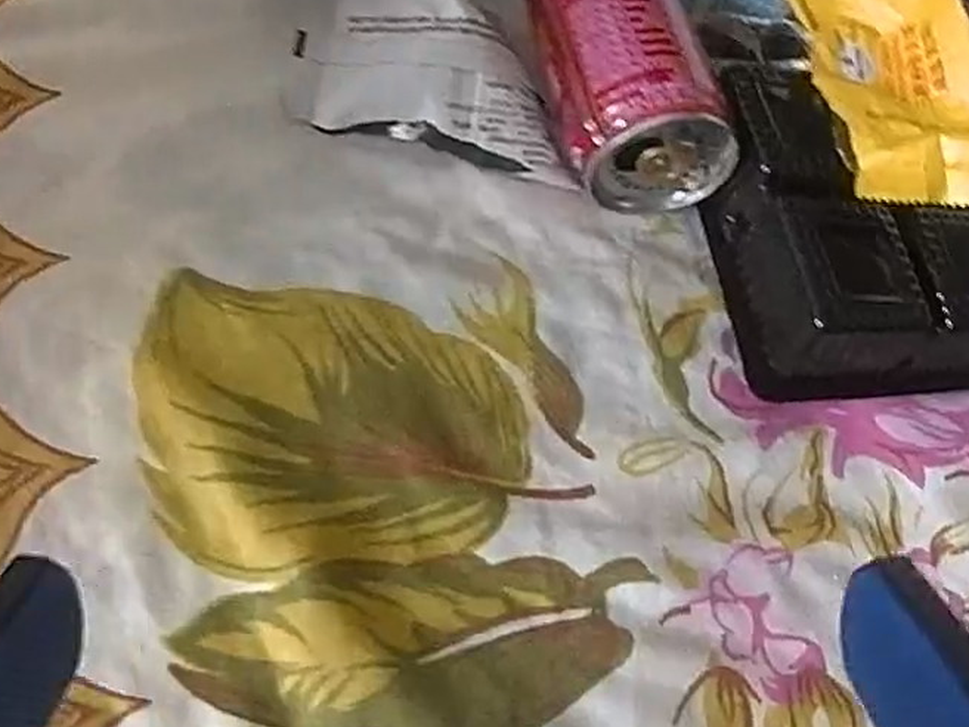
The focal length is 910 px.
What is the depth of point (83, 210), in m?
0.24
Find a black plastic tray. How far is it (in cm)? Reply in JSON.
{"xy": [869, 266], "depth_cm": 24.9}
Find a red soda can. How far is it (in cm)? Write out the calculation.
Location: (625, 67)
Edge pixels: (546, 101), (701, 45)
Apparent size = √((701 - 546)² + (101 - 45)²) = 165 px
True size ≈ 5.0 cm
Depth = focal length · true size / apparent size = 910 · 5.0 / 165 = 27.6 cm
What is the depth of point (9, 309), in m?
0.22
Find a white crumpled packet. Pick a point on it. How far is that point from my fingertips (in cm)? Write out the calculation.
Where the fingertips would meet: pixel (457, 548), depth ≈ 13.1 cm
White crumpled packet: pixel (426, 67), depth ≈ 27.1 cm
Ahead = object depth - fingertip depth = 27.1 - 13.1 = 14.0 cm
Right of the fingertips ≈ -1.0 cm
Down from the fingertips ≈ -10.9 cm
Straight-line distance = √(ahead² + right² + down²) = √(14.0² + (-1.0)² + (-10.9)²) = 17.8 cm
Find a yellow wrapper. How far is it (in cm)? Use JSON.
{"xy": [913, 74], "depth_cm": 26.7}
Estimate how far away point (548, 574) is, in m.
0.22
